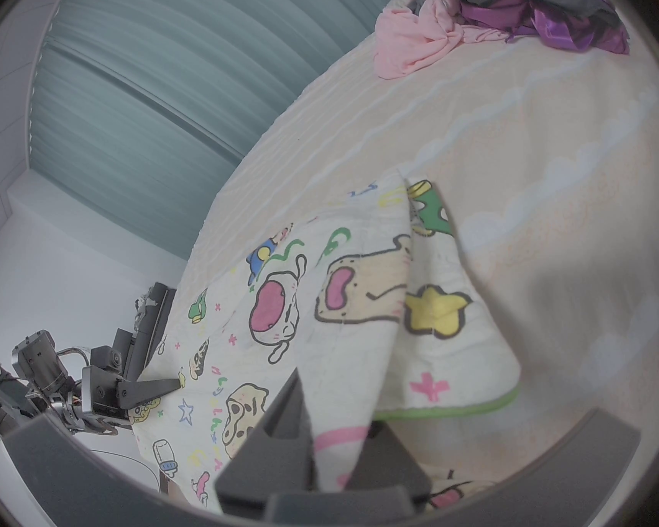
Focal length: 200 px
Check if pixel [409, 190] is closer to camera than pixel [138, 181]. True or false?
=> True
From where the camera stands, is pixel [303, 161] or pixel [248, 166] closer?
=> Pixel [303, 161]
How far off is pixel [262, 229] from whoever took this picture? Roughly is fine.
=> ~11 inches
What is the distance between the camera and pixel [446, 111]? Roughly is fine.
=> ~5 inches
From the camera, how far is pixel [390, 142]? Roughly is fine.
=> ~6 inches
